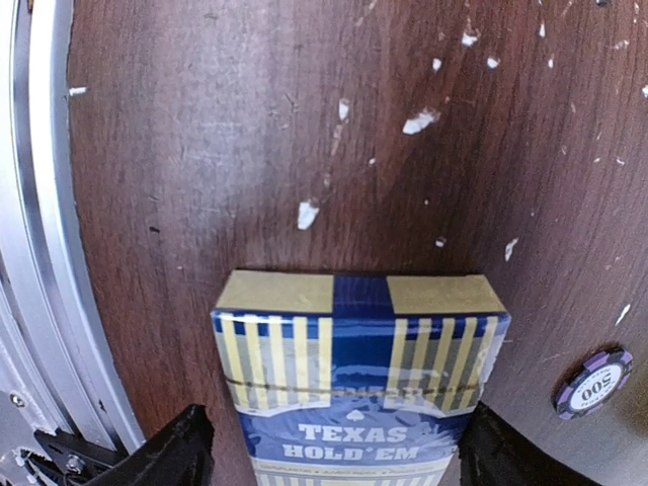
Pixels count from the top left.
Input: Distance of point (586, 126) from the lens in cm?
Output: 6.7
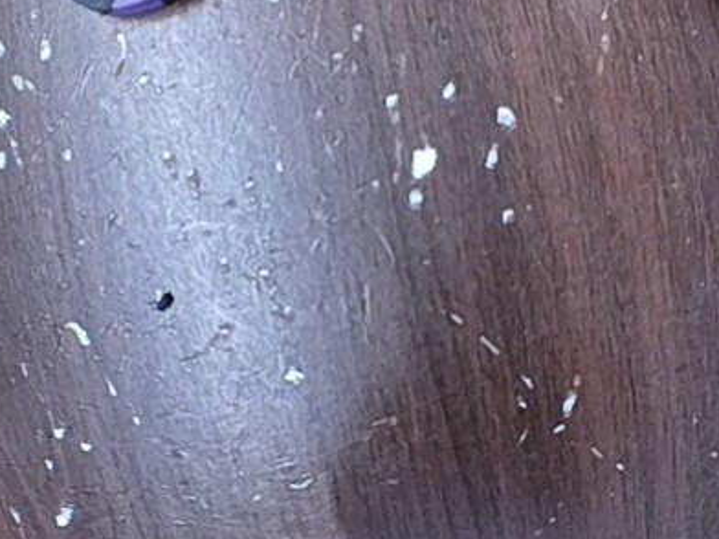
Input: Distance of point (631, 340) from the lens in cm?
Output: 10.1
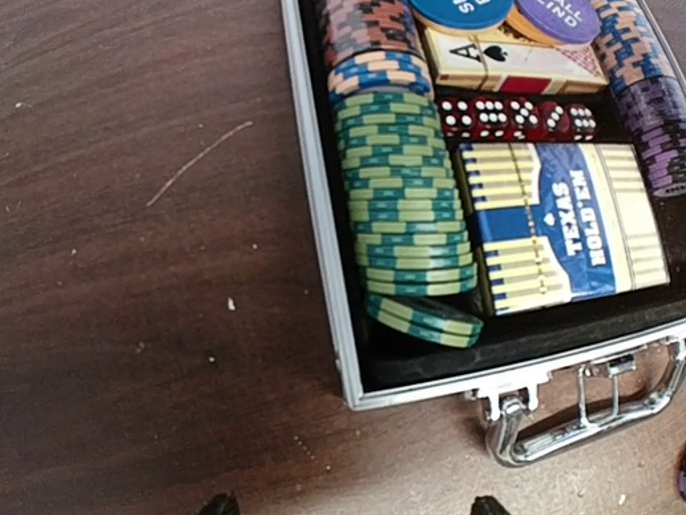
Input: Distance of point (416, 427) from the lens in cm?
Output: 16.0
